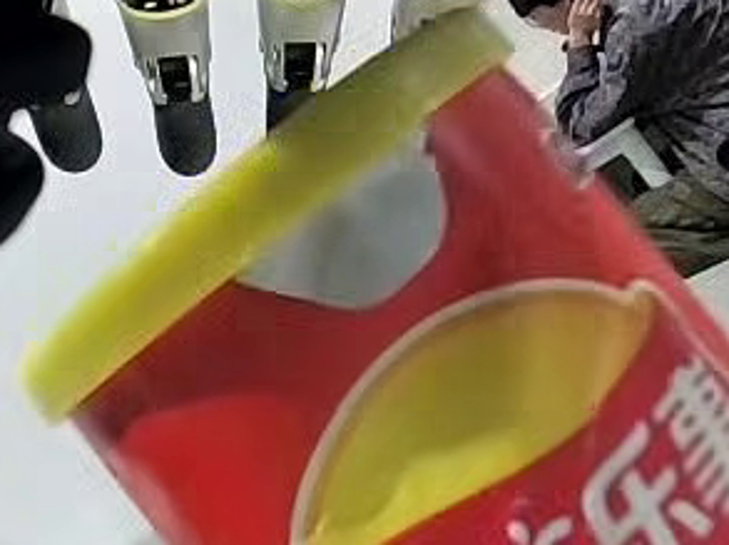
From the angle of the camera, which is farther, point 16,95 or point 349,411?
point 349,411

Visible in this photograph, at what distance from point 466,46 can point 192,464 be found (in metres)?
0.063

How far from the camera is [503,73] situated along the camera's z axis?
0.104 m

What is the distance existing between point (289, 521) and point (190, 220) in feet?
0.129

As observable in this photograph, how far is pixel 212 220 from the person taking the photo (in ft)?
0.319

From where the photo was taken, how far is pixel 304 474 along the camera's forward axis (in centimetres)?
9.7

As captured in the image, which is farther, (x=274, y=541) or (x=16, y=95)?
(x=274, y=541)

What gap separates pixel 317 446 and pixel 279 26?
75 millimetres

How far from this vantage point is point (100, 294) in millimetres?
99

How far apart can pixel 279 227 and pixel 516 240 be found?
0.029 m

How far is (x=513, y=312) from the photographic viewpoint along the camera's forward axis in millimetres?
99

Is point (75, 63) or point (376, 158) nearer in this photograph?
point (75, 63)

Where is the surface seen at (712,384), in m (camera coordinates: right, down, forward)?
(0.042, 0.014, 0.105)

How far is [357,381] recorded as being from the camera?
97mm

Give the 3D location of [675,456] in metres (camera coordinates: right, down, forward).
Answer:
(0.036, 0.022, 0.102)

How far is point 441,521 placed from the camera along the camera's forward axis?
0.098 m

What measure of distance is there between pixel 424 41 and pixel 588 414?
0.163ft

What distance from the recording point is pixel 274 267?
9.8 cm

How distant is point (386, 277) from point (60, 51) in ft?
0.164

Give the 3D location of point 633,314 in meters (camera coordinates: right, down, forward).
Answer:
(0.032, 0.005, 0.102)

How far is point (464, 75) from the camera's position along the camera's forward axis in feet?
0.329
